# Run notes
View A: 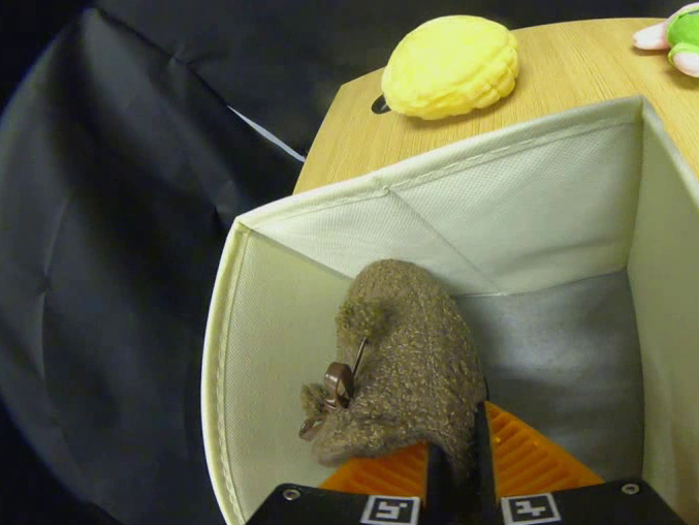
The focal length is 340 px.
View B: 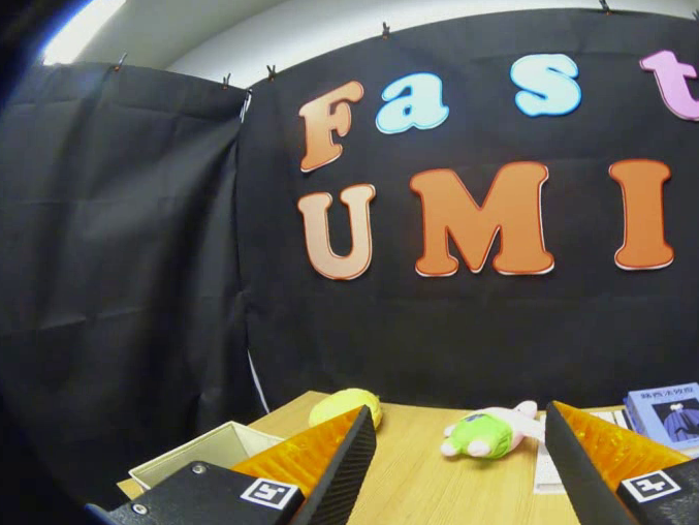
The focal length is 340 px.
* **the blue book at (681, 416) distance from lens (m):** 0.293
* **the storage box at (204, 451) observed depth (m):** 0.442
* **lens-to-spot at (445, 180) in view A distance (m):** 0.123
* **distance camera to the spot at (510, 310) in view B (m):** 0.760
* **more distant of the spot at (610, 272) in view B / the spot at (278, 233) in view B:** spot at (278, 233) in view B
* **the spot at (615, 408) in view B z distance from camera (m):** 0.485
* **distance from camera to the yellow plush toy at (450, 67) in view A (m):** 0.267
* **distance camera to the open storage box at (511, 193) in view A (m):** 0.121
